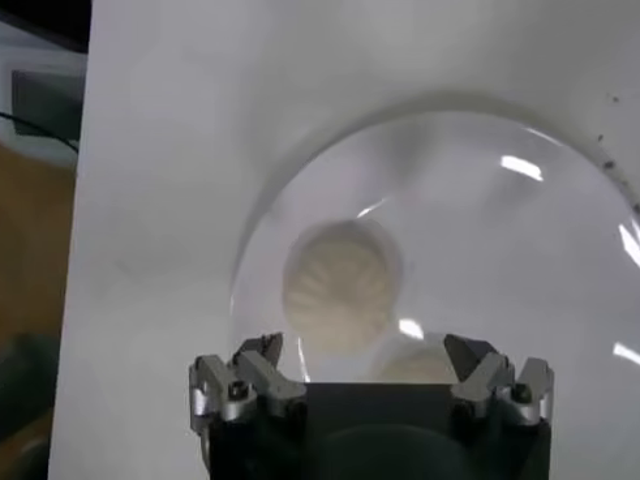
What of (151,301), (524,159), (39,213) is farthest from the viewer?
(39,213)

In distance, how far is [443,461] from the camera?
0.398 feet

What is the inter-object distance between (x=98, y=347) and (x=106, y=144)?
0.524 ft

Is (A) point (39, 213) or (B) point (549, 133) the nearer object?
(B) point (549, 133)

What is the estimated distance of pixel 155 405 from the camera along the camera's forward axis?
34.6 centimetres

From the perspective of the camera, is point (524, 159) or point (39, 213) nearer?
point (524, 159)

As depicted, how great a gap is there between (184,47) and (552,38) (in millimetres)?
280

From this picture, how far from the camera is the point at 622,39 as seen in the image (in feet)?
1.012

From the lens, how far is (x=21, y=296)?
3.801 ft

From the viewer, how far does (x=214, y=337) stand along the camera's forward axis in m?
0.340

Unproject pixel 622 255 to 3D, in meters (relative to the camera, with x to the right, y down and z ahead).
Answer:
(0.224, 0.011, 0.301)

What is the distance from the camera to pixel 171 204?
338 mm

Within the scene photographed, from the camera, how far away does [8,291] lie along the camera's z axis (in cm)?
115.9

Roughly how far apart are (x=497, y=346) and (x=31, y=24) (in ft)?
2.823

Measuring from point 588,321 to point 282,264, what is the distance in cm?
23.8

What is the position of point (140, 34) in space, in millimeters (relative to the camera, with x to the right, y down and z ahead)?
(-138, -157, 335)

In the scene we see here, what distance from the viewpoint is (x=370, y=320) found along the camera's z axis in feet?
1.061

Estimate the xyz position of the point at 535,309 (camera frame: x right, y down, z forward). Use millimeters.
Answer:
(166, 54, 319)

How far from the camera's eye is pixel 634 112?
0.310m

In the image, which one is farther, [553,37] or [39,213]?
[39,213]

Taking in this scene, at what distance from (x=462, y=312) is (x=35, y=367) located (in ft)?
3.195

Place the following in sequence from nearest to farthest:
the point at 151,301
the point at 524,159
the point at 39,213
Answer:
the point at 524,159, the point at 151,301, the point at 39,213

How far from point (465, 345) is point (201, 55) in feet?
0.927
